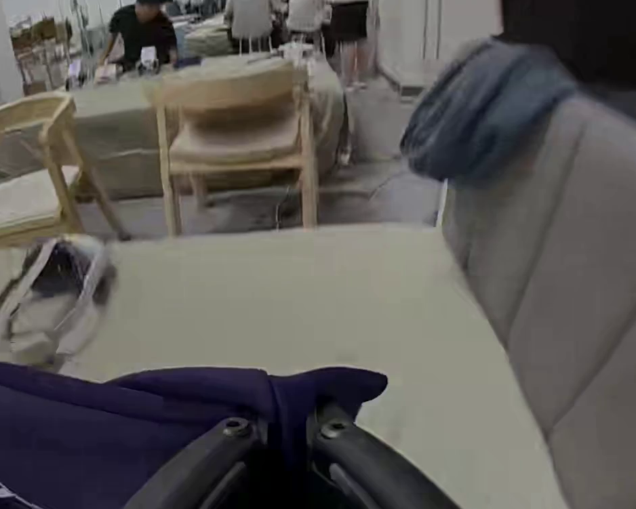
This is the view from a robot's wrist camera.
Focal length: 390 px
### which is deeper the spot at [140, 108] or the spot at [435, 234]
The spot at [140, 108]

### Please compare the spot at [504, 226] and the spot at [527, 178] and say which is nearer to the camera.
The spot at [527, 178]

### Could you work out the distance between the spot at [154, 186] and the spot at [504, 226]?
171 cm

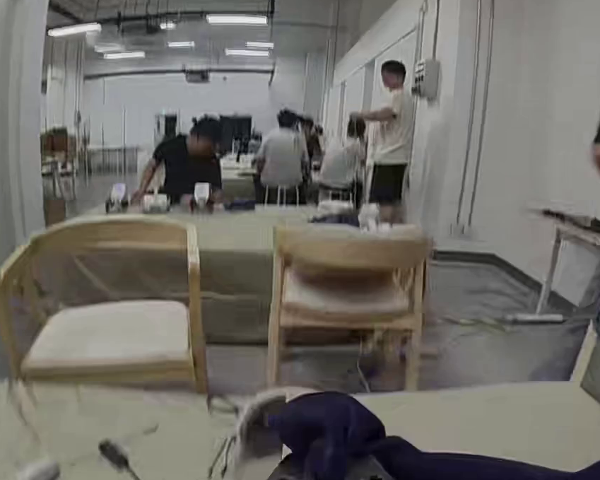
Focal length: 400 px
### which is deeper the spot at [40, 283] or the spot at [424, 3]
The spot at [424, 3]

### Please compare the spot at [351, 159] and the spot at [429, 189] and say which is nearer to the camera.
The spot at [429, 189]

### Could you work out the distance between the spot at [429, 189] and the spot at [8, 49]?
392 cm

